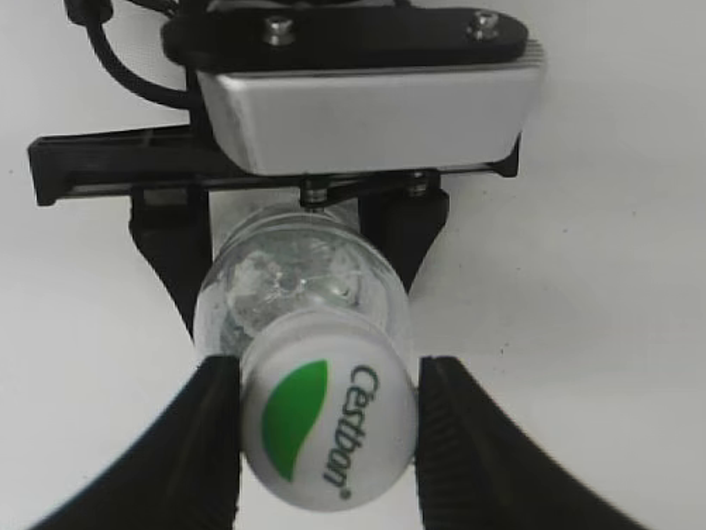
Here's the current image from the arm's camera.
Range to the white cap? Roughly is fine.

4in.

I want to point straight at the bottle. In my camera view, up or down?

Up.

